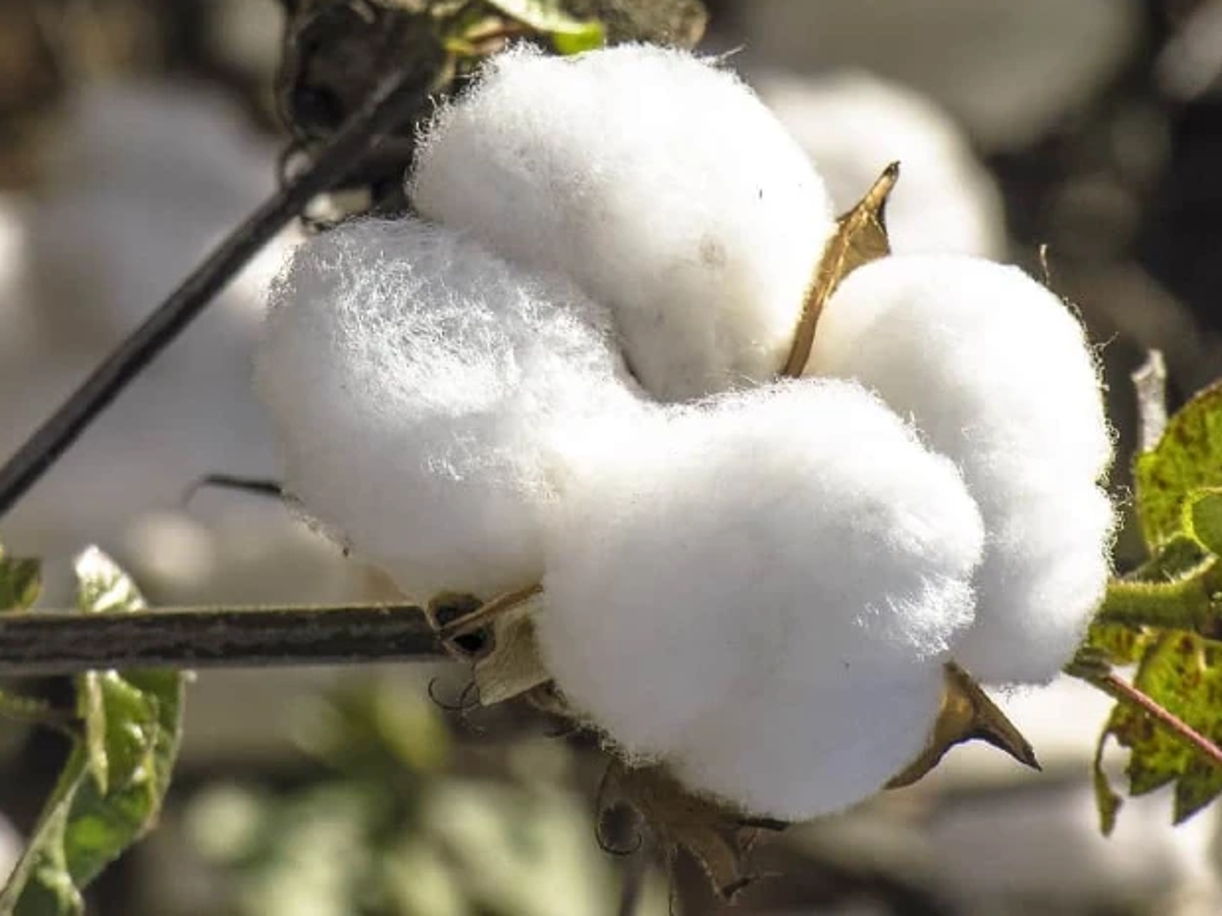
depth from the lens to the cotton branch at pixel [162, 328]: 351 mm
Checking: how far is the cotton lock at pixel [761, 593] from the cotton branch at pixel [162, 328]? 83 mm
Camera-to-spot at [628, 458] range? 303 mm
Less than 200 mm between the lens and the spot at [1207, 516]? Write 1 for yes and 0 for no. 0
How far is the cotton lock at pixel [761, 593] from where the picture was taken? 294 mm
